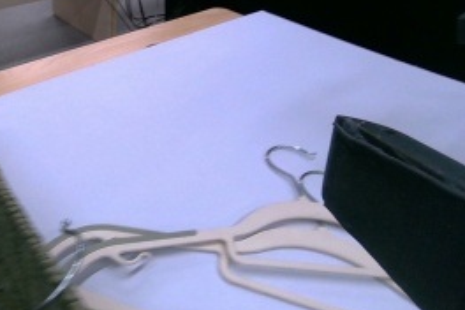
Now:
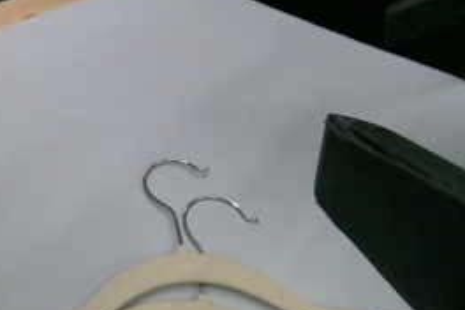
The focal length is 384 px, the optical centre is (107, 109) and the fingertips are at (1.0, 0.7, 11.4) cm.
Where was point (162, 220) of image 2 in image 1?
[283, 182]
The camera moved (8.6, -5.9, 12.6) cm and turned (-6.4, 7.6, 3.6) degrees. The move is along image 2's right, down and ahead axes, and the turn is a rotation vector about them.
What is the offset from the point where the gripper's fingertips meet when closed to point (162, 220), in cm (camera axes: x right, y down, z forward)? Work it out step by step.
Match in image 1: (283, 182)
Lens distortion: small
Without the rotation = (283, 182) rotated by (6.4, -7.6, -3.6) degrees = (225, 127)
Shift in y = 127 - 220 = -93 px
Pixels from centre = 127 - 109 = 18 px
Depth = (focal length * move down - pixels from centre * move ahead) / shift = (384 * (-5.9) - 18 * 12.6) / (-93) = (-2265.6 - 226.8) / (-93) = -2492.4 / (-93) = 26.8 cm
Right of the camera = (x - centre x) * depth / focal length = (162 - 107) * 26.8 / 384 = 3.8 cm
Down from the camera = (y - centre y) * depth / focal length = (220 - 109) * 26.8 / 384 = 7.7 cm
Offset = (right, down, depth) - fingertips = (3.8, 7.7, 26.8) - (1.0, 0.7, 11.4) = (2.8, 7.0, 15.4) cm
If I closed now, would that point be between the fingertips? no
